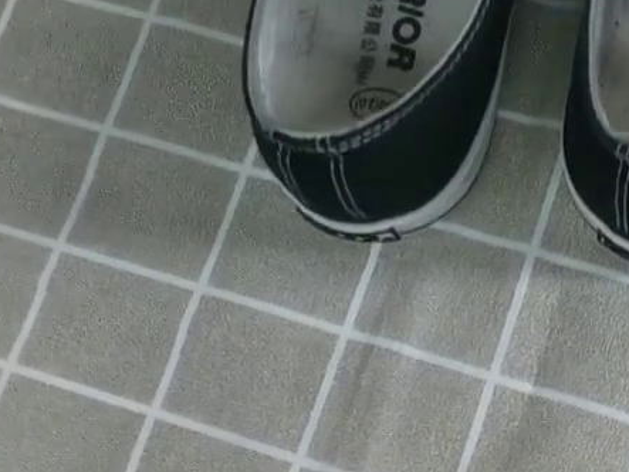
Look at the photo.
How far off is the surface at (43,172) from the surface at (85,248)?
30 mm

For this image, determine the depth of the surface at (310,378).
390 mm

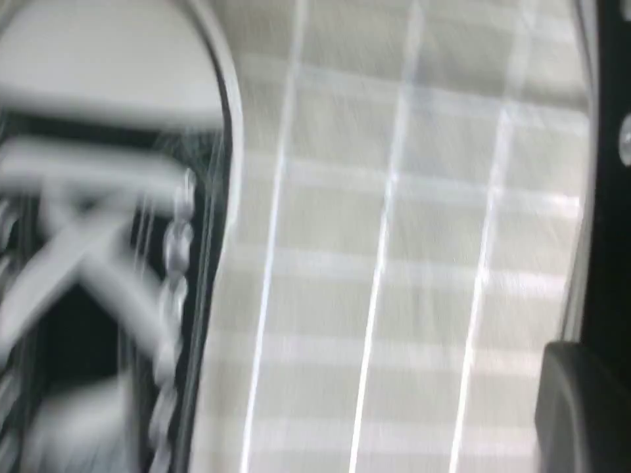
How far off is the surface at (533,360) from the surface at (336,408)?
97 mm

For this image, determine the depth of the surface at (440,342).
270 mm

